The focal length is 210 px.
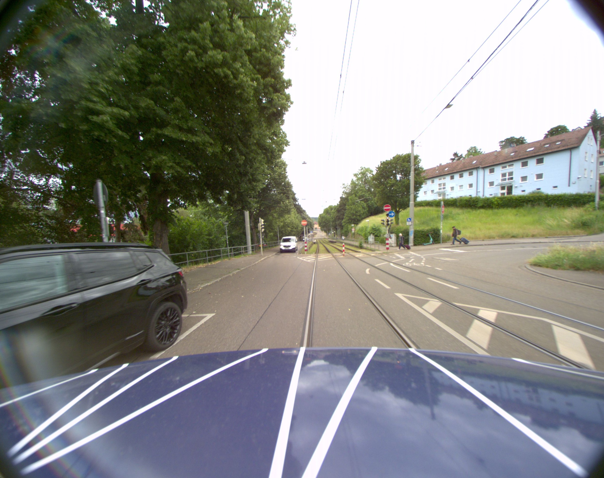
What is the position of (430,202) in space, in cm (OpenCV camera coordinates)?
(2885, -868, 4788)

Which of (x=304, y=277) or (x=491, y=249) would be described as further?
(x=491, y=249)

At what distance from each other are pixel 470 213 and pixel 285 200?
101ft

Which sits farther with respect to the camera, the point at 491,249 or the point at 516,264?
the point at 491,249

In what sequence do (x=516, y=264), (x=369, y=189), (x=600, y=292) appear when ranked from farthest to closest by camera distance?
(x=369, y=189) → (x=516, y=264) → (x=600, y=292)

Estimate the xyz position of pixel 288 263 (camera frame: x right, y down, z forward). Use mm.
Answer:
(-985, 1533, 14612)

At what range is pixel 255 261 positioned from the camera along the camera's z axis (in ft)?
52.6

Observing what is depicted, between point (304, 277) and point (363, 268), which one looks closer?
point (304, 277)

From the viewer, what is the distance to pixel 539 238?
1853 centimetres

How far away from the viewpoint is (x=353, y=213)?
62931 mm

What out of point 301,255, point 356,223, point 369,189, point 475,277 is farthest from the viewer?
point 369,189

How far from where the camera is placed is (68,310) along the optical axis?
2.07 meters

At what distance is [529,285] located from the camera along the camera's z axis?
6.52m

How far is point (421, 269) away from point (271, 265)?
8.58m

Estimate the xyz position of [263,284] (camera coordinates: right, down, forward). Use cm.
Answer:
(-151, 164, 802)

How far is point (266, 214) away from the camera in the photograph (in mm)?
27205

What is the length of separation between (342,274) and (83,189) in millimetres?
11774

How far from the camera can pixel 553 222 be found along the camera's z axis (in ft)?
67.8

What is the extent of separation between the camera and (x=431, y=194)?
56.4 meters

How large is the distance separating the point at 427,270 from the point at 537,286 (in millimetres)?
3704

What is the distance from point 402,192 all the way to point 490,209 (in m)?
13.5

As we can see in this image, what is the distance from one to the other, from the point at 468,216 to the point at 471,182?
2284 centimetres

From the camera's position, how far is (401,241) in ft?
65.6
